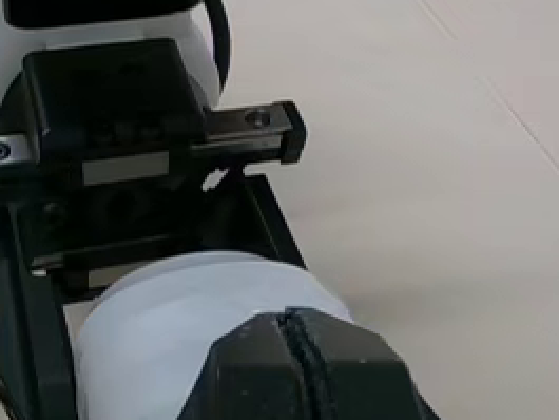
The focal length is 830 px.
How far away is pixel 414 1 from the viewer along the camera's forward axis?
1.509 feet

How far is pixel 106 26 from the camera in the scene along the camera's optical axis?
167 mm

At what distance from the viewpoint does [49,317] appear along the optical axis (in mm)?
154

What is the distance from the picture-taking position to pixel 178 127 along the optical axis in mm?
167

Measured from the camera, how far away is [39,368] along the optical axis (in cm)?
14.6

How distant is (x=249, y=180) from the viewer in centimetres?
18.3

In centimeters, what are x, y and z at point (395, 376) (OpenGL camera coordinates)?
(1.0, -1.5, -7.3)

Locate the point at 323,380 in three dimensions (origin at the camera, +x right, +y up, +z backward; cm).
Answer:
(0.4, -1.5, -7.1)

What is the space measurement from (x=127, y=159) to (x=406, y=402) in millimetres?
108

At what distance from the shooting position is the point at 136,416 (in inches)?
4.39

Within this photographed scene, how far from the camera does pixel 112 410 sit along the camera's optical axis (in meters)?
0.119

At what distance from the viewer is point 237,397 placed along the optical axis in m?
0.068

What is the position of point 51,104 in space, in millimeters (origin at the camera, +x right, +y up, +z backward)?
(-45, 21, -162)
